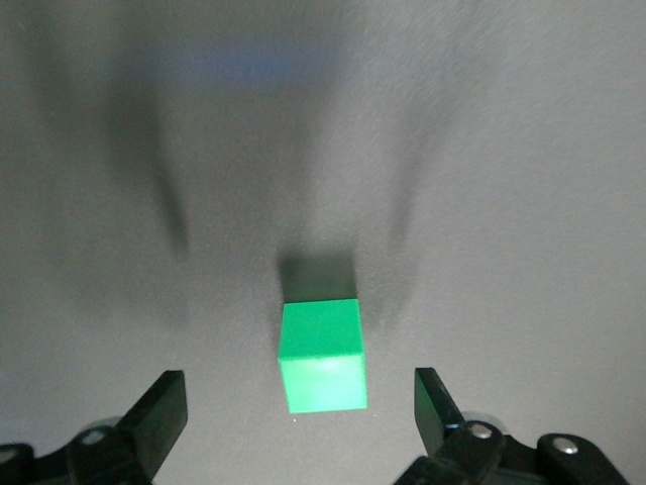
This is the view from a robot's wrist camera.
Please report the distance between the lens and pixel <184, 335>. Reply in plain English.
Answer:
19.3cm.
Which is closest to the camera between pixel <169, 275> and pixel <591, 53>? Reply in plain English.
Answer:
Pixel <591, 53> is in front.
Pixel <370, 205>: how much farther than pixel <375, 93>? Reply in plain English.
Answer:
by 2.2cm
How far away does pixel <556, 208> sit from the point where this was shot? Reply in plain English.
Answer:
16.0cm.
